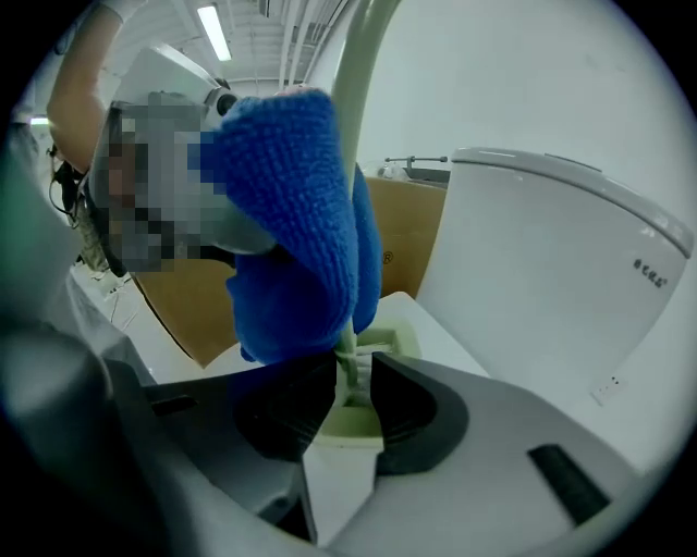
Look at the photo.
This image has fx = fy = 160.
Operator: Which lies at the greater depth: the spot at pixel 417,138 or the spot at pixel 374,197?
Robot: the spot at pixel 417,138
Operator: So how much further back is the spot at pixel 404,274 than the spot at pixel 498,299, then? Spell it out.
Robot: two hundred ninety-seven millimetres
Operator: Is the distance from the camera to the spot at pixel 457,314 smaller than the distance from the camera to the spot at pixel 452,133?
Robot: yep
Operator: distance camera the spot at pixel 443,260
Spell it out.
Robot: two hundred ninety-five millimetres
